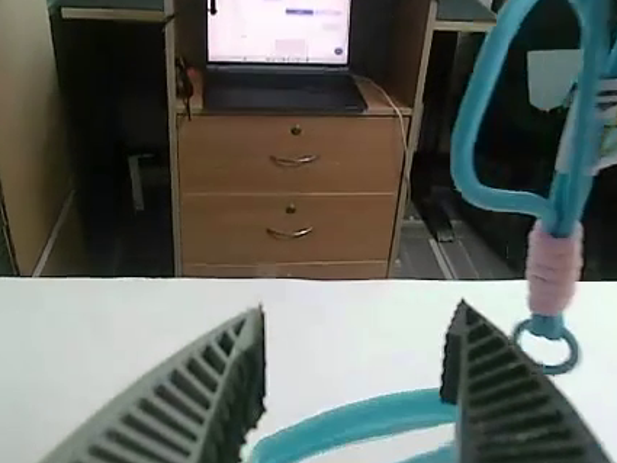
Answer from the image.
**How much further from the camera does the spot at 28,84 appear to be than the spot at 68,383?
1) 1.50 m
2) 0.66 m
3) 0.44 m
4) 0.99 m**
4

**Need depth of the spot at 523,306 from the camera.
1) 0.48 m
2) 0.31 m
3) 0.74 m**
3

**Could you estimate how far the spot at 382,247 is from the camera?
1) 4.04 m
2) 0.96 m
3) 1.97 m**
3

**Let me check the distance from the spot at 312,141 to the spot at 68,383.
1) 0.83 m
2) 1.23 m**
2

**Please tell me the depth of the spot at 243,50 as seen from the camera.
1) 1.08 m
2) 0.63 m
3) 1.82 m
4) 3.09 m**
3

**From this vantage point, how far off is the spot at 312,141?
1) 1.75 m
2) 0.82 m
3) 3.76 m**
1

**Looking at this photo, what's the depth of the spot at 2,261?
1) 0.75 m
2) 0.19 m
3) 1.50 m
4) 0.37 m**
3

